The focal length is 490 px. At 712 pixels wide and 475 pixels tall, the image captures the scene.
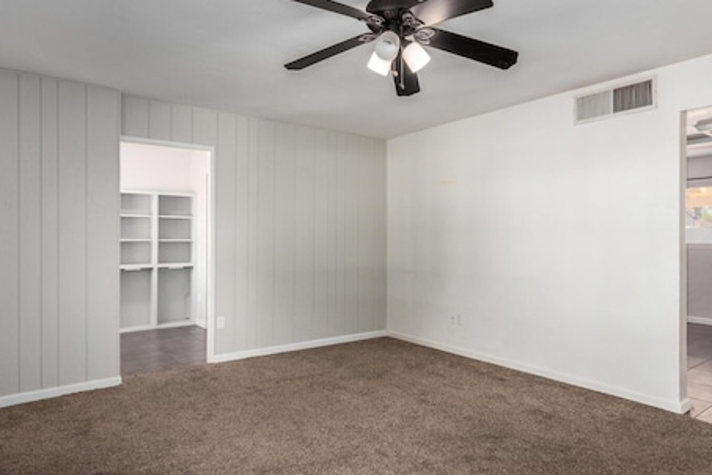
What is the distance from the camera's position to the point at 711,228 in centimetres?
725

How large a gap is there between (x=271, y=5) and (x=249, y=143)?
274 cm

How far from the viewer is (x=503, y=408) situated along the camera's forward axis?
12.1 ft

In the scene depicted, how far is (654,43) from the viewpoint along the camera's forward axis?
3.12 meters

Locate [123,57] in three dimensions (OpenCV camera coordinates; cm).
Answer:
(-166, -129, 368)

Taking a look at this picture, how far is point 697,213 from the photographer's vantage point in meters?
7.44

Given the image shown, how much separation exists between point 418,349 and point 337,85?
10.0 ft

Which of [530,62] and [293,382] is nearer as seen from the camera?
[530,62]

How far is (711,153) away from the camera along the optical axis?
7.07m

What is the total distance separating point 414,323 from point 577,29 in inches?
155

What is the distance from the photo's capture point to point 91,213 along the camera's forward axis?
4389 millimetres

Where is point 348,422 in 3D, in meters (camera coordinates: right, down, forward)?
(-0.05, 1.30, 3.49)

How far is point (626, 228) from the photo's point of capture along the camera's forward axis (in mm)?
3818

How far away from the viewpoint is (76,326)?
170 inches

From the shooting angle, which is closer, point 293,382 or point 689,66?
point 689,66

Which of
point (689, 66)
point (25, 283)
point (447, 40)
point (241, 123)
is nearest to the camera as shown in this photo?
point (447, 40)

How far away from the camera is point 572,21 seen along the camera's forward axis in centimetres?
285

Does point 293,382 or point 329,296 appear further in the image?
point 329,296

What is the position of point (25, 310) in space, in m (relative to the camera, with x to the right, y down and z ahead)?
(-2.59, 0.58, 4.12)

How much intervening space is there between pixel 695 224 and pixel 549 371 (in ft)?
16.3

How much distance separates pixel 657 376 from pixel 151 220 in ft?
21.0

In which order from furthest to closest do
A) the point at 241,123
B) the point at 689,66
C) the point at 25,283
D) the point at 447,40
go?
1. the point at 241,123
2. the point at 25,283
3. the point at 689,66
4. the point at 447,40

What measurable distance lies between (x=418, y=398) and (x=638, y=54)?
3.05 meters
